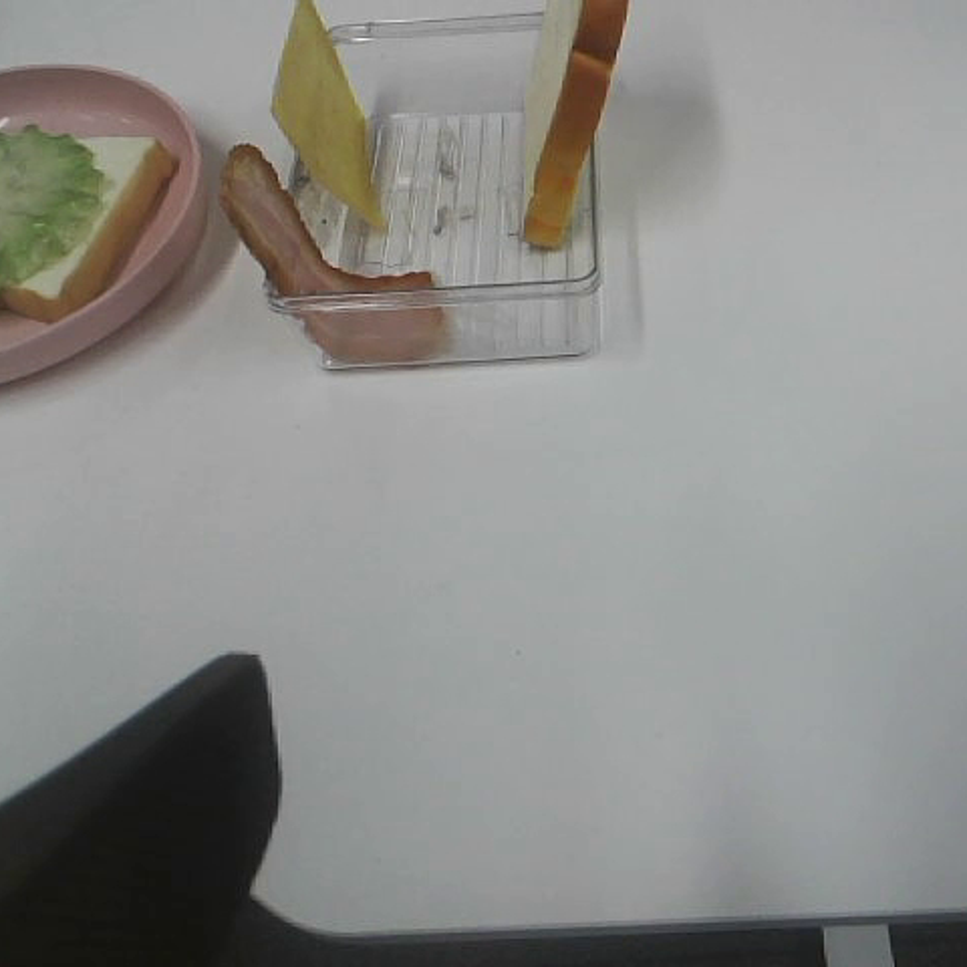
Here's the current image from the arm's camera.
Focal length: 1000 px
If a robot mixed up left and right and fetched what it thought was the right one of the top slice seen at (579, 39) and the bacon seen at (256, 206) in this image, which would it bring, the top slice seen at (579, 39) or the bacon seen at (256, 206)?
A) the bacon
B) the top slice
A)
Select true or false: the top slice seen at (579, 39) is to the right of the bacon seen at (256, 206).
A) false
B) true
B)
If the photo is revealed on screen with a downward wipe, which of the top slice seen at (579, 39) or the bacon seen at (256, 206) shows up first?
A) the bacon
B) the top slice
B)
